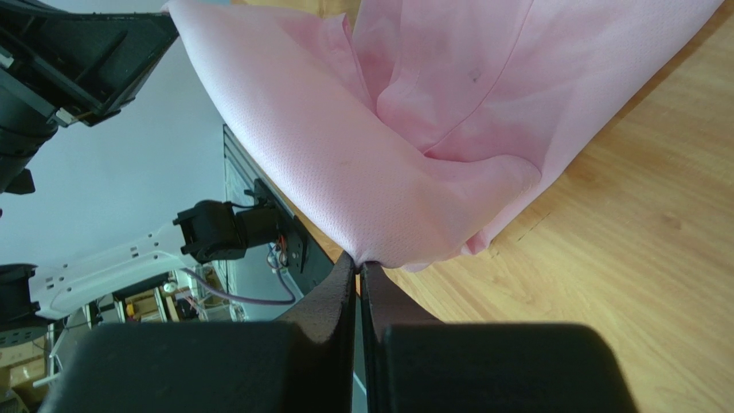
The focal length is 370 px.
Question: So how far away from us is the spot at pixel column 258, row 68 in this picture?
Answer: roughly 17.0cm

Question: In terms of distance from the camera, does the spot at pixel column 600, row 319 exceed the spot at pixel column 389, row 33? Answer yes or no.
Answer: no

Question: Which has the larger depth value, the spot at pixel column 594, row 139 or the spot at pixel column 699, row 31?
Answer: the spot at pixel column 594, row 139

Question: What's the z-distance of the spot at pixel column 687, row 73 from the camera?
Answer: roughly 16.5cm

Question: Estimate how far the spot at pixel column 600, row 319 lies from the spot at pixel column 258, row 68 in the physical scene.
Answer: roughly 23.7cm

